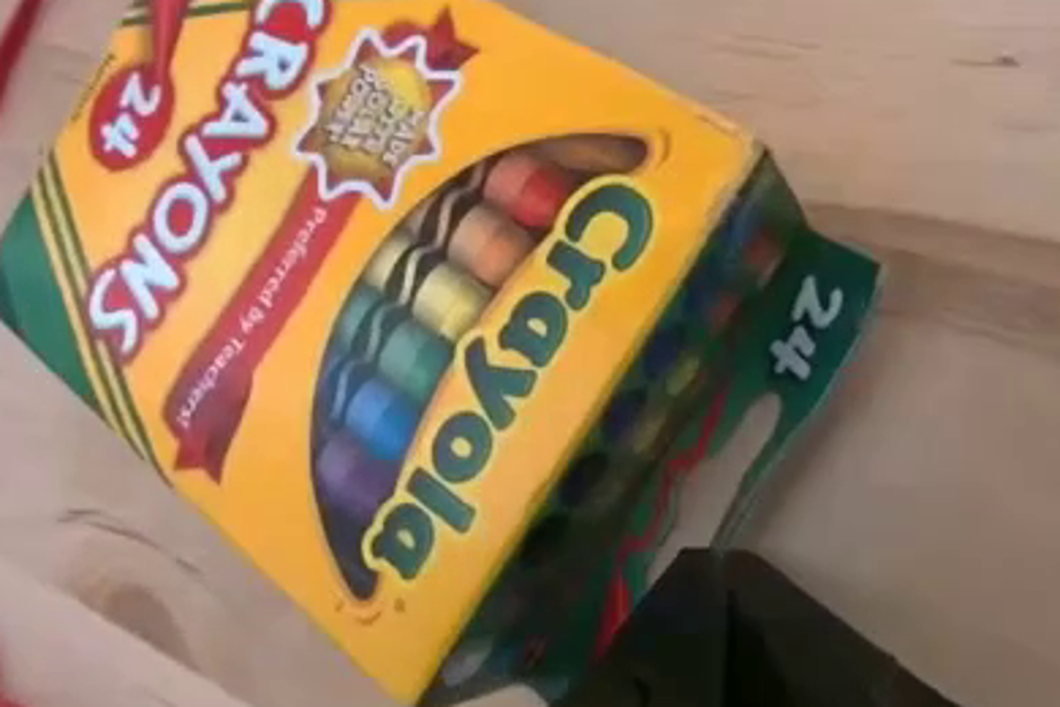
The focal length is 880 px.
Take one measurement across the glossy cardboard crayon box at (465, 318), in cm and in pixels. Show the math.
Actual span ≈ 9.9 cm
Edges: (134, 7), (674, 513)
Span in the image = sqrt((674 - 134)^2 + (513 - 7)^2) = 740 px
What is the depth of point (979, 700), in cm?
10.0
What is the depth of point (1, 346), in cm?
16.4
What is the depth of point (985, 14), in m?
0.11
